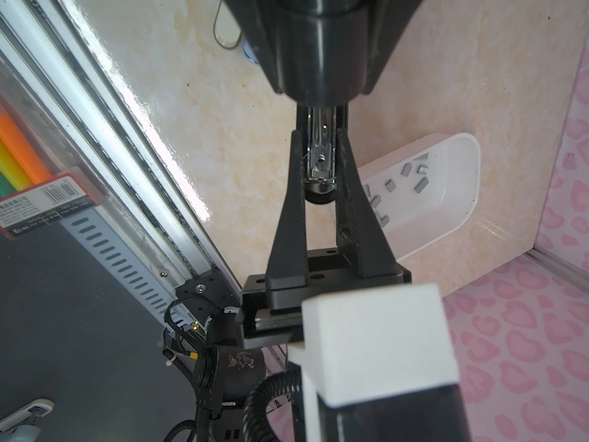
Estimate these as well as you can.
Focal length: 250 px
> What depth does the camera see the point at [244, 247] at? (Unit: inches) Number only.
16.0
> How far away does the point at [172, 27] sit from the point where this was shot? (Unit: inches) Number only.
10.7
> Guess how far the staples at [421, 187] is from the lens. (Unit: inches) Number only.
16.6
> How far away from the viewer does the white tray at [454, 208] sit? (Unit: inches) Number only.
16.5
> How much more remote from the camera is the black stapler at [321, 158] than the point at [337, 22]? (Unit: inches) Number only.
3.2
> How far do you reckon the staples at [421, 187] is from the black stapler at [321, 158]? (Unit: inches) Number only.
14.0
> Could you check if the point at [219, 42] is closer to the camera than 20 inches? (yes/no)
yes
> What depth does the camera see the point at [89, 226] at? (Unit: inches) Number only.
13.3
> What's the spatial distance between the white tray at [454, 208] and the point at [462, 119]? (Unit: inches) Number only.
5.6
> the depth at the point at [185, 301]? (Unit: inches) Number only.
16.1
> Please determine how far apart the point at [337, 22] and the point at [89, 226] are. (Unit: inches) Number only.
15.2
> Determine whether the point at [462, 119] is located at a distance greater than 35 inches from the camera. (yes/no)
no
